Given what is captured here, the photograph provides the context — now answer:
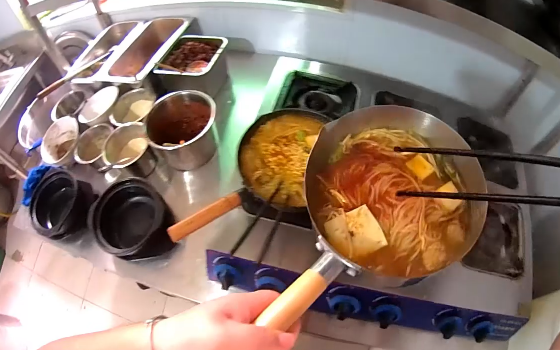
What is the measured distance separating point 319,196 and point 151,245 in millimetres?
461

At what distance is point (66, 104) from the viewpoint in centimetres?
85.5

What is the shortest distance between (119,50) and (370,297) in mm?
1024

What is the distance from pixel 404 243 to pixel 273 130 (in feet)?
1.195

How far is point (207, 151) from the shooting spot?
2.620 feet

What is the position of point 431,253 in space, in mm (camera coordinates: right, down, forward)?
(146, 72, 264)

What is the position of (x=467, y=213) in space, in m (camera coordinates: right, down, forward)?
(0.196, 0.034, 0.279)

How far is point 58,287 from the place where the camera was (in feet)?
4.721

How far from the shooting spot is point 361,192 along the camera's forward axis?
1.026 ft

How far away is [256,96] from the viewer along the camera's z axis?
109.6cm

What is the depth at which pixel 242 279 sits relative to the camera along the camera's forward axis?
555 mm

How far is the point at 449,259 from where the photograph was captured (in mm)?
258

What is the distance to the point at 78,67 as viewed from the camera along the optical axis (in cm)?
87.5

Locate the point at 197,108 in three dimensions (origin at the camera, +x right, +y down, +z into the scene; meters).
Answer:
(-0.225, -0.188, 0.817)

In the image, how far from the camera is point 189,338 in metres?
0.179
